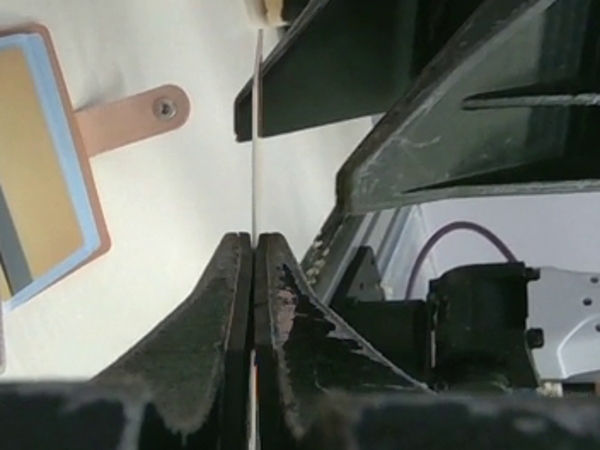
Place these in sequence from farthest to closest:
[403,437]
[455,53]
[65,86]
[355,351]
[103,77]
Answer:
[103,77]
[65,86]
[455,53]
[355,351]
[403,437]

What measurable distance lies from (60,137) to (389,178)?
179 mm

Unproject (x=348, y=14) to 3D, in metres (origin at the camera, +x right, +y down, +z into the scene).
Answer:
(0.014, -0.062, 0.213)

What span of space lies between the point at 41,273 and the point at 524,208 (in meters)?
0.653

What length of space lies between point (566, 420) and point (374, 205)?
0.141m

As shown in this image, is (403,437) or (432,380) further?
(432,380)

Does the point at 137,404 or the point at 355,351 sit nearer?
the point at 137,404

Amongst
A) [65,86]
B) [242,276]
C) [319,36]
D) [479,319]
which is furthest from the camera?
[479,319]

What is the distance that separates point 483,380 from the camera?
502 millimetres

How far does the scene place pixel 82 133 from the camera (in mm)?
323

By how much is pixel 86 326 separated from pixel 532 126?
214mm

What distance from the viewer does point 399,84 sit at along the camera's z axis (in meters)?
0.234

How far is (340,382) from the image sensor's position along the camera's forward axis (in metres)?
0.077

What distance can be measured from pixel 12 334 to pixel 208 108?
0.200 metres

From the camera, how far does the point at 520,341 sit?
1.616ft

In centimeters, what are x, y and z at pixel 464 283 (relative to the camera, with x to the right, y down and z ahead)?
(11.4, 4.0, 52.7)

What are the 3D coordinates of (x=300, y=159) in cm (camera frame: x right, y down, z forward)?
(0.0, -5.0, 55.9)

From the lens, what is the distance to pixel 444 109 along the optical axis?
0.564 feet

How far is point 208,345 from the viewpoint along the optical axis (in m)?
0.088

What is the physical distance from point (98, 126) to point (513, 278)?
313 millimetres

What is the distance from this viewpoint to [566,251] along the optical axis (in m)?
0.841

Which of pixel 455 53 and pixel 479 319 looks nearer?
pixel 455 53

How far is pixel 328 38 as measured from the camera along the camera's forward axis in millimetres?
213
